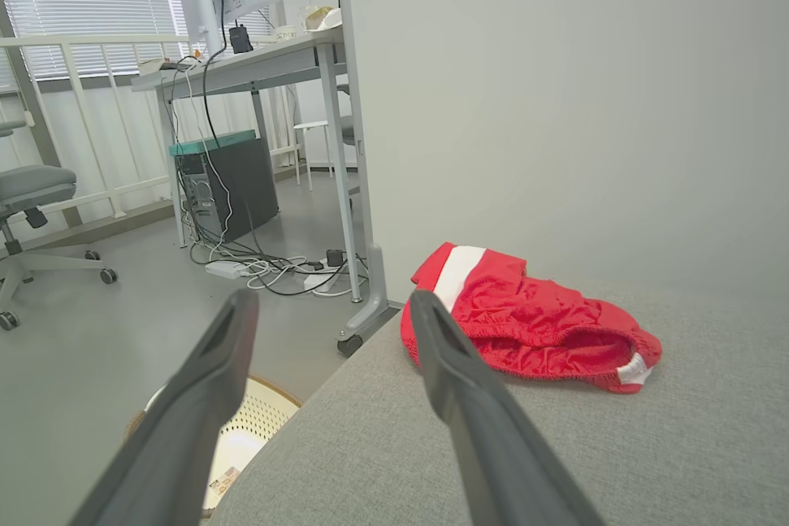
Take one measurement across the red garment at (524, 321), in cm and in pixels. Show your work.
Physical span ≈ 25.4 cm
Edges: (419, 268), (643, 382)
Apparent span = √((643 − 419)² + (382 − 268)²) = 251 px
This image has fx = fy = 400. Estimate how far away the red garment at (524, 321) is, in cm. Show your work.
Distance = focal length × physical span ÷ apparent span = 400 × 25.4 ÷ 251 = 40.5 cm
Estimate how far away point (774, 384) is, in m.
0.28
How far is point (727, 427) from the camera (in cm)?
25.9
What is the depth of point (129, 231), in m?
2.64
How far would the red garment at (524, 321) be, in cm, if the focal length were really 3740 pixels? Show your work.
Distance = focal length × physical span ÷ apparent span = 3740 × 25.4 ÷ 251 = 378.5 cm
